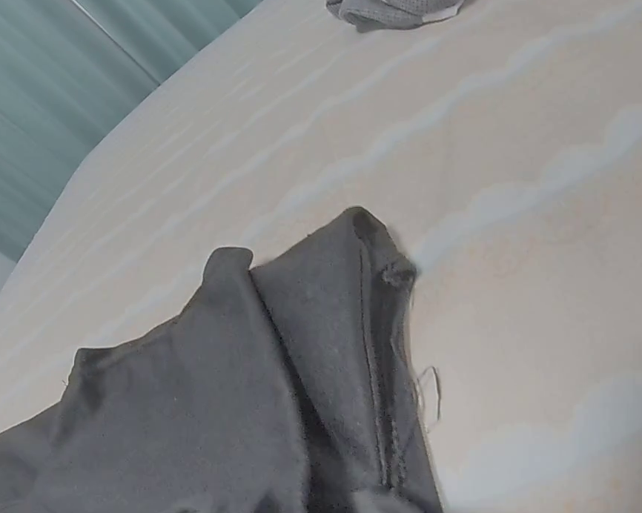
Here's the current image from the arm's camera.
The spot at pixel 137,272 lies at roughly 27.1 centimetres from the camera.
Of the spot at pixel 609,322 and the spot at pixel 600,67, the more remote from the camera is the spot at pixel 600,67.
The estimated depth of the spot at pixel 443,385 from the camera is 10.4 centimetres.
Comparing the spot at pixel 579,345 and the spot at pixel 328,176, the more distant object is the spot at pixel 328,176.
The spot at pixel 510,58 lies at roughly 18.0 centimetres from the camera.
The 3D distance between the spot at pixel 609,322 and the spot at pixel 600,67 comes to 12.2 centimetres.
